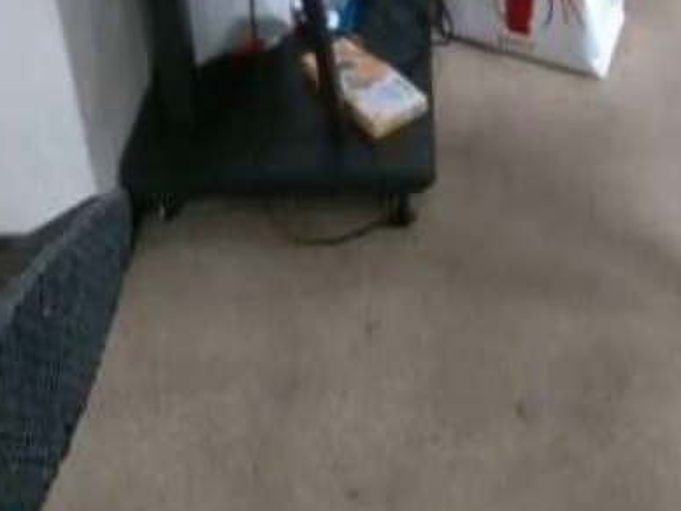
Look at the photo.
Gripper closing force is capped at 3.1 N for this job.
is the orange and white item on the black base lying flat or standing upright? lying flat
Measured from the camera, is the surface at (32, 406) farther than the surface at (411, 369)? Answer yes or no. no
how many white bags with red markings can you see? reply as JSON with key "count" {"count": 1}
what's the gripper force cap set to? 3.1 N
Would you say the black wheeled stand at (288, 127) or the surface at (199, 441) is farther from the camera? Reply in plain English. Measured from the camera, the farther of the black wheeled stand at (288, 127) and the surface at (199, 441) is the black wheeled stand at (288, 127).
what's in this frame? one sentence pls A blurry view of a beige carpeted floor with a black wheeled stand holding an orange and white box-like item, a white bag with red markings behind it, and a dark textured fabric edge at the left.
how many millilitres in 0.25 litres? 250 ml
